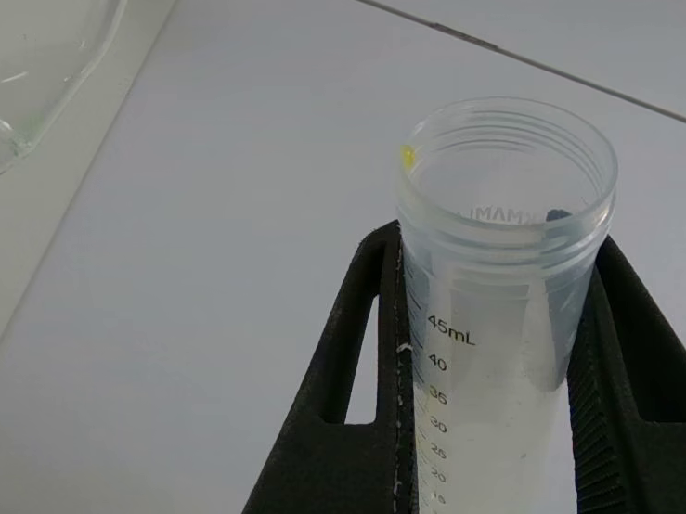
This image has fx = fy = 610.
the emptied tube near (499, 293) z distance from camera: 5 inches
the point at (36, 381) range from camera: 13 inches
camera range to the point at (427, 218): 5 inches
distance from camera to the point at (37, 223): 13 inches
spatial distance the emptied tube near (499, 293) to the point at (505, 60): 11 inches
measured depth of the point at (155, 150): 14 inches
